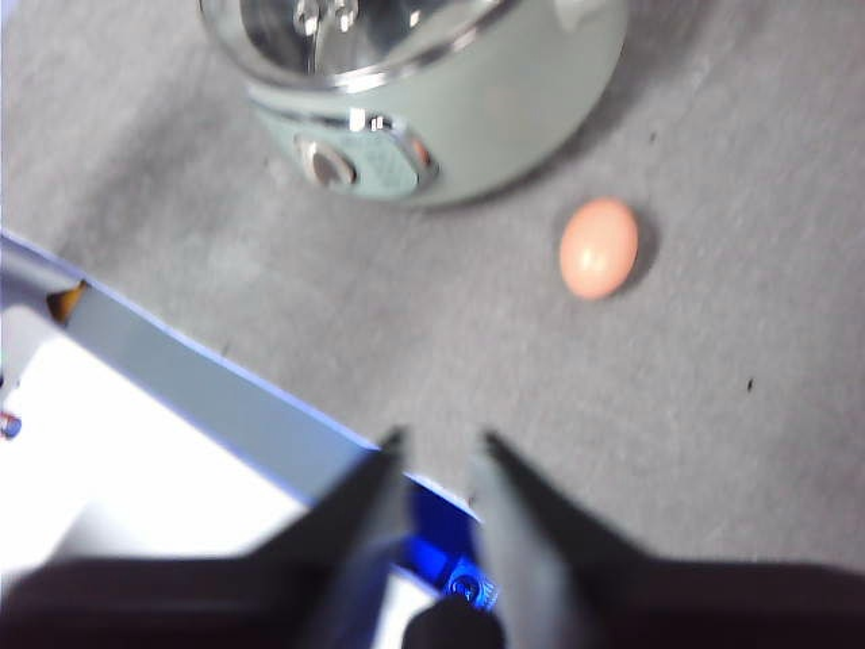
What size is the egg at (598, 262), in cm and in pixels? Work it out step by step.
Physical size ≈ 5.8 cm
Endpoints: (598, 199), (598, 298)
Apparent size = 298 - 199 = 99 px
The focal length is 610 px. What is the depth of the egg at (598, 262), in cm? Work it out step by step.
Depth = focal length × physical size / apparent size = 610 × 5.8 / 99 = 35.7 cm
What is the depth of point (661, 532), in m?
0.32
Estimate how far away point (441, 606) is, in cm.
33.3
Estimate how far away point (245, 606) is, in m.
0.05
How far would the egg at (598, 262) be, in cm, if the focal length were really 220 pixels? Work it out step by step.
Depth = focal length × physical size / apparent size = 220 × 5.8 / 99 = 12.9 cm
